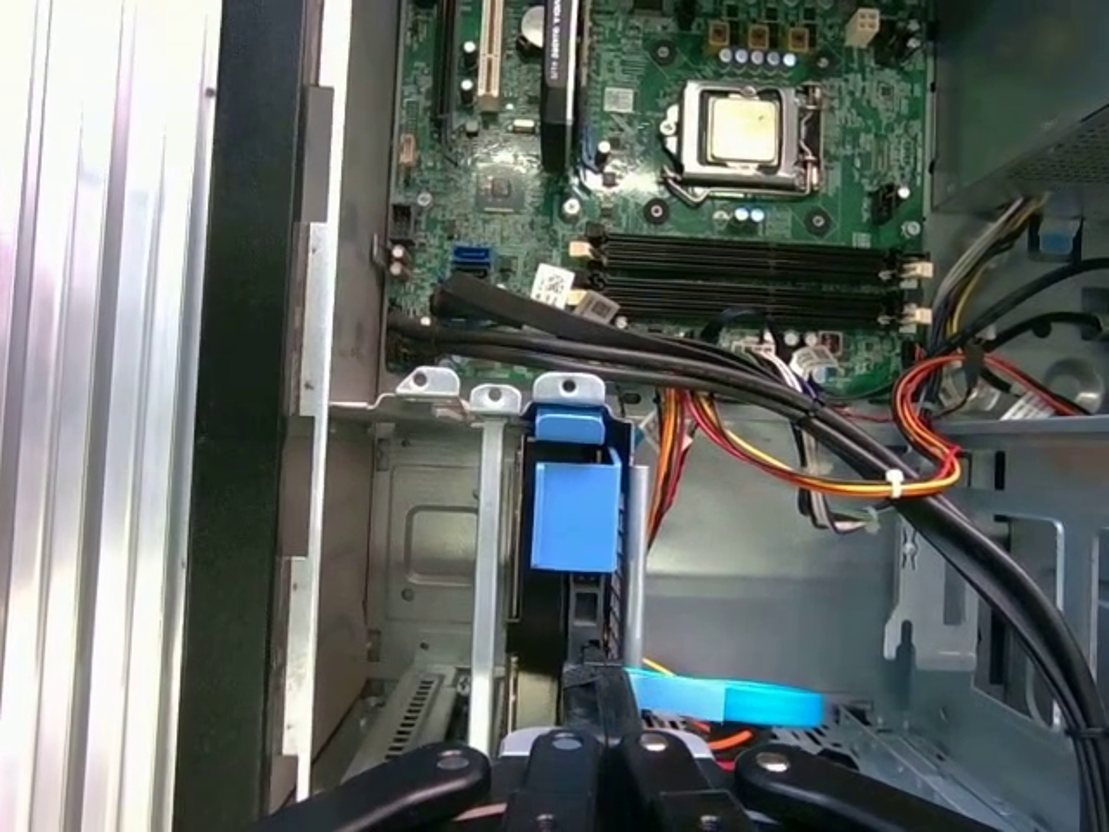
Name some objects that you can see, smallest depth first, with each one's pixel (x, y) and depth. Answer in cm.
blue plastic strip: [716, 701]; 15.7 cm
blue plastic strip: [551, 423]; 16.3 cm
blue plastic strip: [576, 507]; 16.7 cm
black cable bundle: [619, 356]; 23.9 cm
red and yellow wire: [945, 456]; 24.4 cm
red and yellow wire: [673, 415]; 25.4 cm
green motherboard: [470, 169]; 31.1 cm

